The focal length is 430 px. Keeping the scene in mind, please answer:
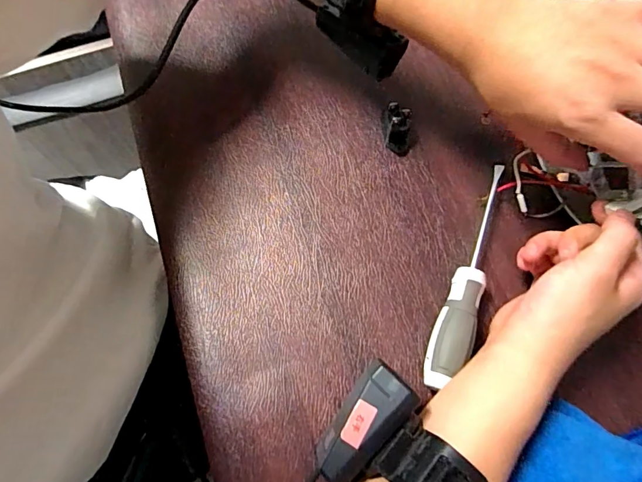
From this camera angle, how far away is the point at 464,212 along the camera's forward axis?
0.353 m

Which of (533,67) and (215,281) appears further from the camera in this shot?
(215,281)

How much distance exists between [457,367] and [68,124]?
0.742 m

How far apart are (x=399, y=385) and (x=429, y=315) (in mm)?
84

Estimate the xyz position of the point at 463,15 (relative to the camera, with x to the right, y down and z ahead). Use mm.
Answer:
(85, -134, 257)

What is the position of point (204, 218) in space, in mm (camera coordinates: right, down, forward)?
(-92, -18, 345)

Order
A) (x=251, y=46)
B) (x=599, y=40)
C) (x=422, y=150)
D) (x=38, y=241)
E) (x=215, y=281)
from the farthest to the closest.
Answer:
(x=251, y=46) > (x=422, y=150) > (x=215, y=281) > (x=38, y=241) > (x=599, y=40)

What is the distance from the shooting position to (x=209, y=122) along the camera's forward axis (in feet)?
1.234

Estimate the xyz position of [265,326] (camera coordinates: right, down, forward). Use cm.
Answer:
(-4.0, 6.2, 31.3)

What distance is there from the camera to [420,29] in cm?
27.0

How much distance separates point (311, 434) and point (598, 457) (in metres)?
0.172

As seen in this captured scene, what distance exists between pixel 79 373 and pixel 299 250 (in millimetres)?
166

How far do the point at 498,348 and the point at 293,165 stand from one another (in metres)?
0.209

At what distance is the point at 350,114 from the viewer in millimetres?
383

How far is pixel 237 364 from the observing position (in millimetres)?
303

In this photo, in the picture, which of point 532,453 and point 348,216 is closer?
point 532,453

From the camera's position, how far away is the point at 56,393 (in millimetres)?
239

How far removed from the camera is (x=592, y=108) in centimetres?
23.0

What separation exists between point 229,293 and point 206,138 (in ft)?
0.459

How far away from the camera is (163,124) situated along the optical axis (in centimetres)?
37.3

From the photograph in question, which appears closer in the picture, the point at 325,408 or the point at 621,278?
the point at 621,278

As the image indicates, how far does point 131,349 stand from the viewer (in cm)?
31.1

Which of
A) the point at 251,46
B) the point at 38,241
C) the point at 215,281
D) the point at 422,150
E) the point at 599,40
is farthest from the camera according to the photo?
the point at 251,46
